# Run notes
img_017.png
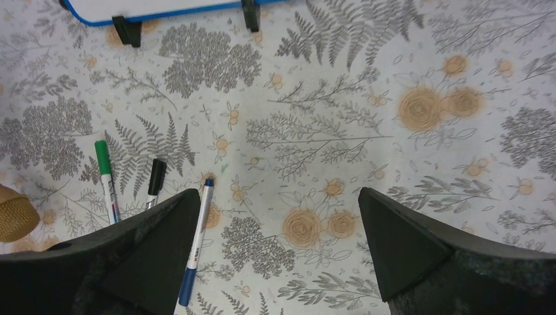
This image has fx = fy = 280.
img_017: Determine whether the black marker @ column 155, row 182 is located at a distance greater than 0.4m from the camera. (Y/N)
N
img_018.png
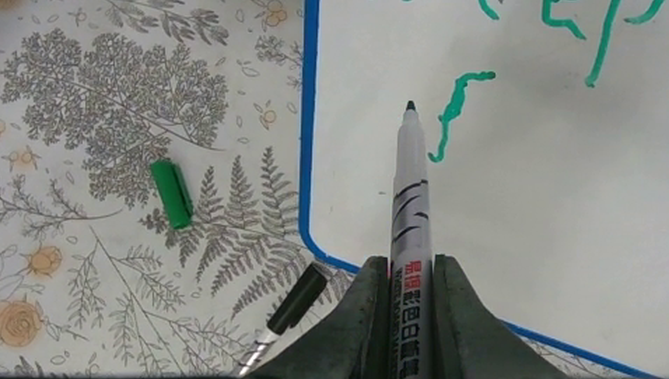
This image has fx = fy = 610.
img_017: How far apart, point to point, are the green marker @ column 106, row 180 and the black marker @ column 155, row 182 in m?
0.064m
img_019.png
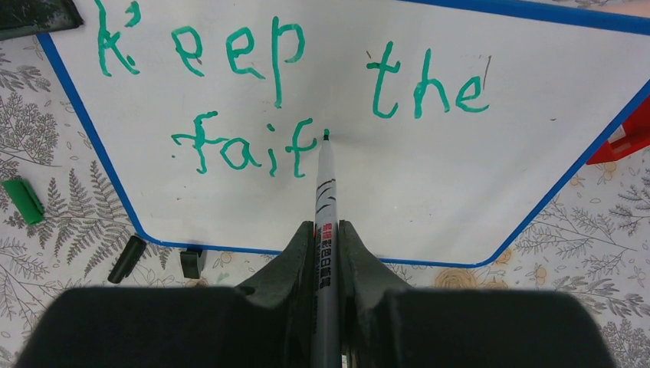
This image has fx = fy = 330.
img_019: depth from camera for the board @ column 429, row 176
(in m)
It's about 0.217m away.
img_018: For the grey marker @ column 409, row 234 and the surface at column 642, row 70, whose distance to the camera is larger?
That's the surface at column 642, row 70.
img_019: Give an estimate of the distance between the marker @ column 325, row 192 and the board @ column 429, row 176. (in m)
approx 0.092m
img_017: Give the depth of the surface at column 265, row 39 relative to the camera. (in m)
The camera is 0.319m from the surface at column 265, row 39.
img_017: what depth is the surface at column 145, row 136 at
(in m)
About 0.339m.
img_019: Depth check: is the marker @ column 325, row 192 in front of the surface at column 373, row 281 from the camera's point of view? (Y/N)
N
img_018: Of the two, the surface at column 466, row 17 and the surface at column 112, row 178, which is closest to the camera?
The surface at column 466, row 17.
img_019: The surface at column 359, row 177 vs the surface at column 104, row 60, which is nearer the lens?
The surface at column 104, row 60 is closer.
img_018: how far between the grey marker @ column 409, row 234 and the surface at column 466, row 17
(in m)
Just about 0.105m.
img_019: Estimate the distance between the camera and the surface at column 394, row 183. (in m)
Its depth is about 0.222m.
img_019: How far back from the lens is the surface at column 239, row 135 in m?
It's about 0.193m away.
